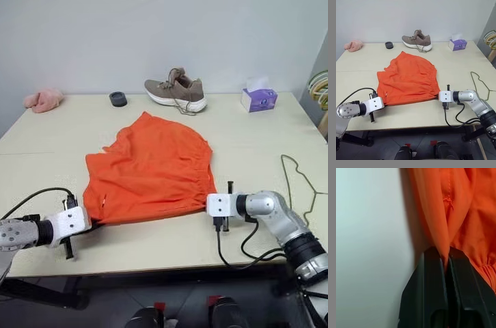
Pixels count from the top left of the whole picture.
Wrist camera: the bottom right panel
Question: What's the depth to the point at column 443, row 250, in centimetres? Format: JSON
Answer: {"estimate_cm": 7.8}

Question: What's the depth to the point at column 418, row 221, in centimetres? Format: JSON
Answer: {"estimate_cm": 9.7}

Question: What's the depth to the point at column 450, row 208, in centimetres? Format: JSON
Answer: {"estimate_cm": 9.0}

